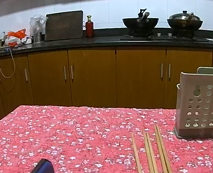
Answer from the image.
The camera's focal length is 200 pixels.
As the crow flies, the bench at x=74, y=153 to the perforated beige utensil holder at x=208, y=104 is 11.2 in.
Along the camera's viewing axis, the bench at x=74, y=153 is 14.6 in out.
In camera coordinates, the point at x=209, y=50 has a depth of 55.1 in.
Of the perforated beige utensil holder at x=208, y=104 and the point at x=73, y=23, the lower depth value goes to the perforated beige utensil holder at x=208, y=104.
